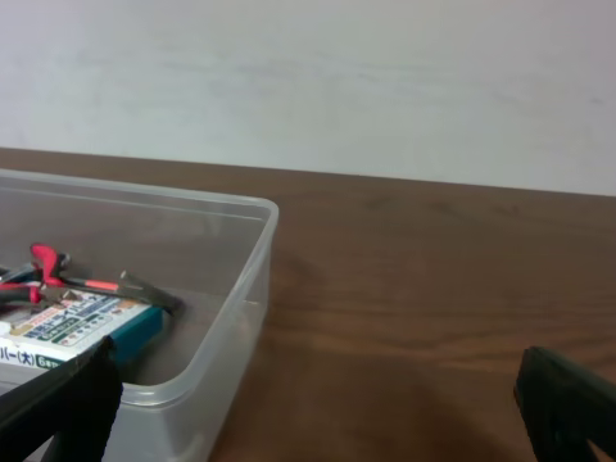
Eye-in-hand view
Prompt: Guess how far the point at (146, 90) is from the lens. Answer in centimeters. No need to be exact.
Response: 57

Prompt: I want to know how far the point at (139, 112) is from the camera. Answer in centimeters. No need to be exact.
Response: 59

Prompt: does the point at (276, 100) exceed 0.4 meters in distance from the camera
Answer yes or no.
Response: yes

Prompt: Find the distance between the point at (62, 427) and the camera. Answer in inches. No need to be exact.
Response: 3

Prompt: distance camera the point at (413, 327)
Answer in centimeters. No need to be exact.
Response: 35

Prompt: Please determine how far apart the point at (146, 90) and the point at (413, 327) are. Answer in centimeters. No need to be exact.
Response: 47

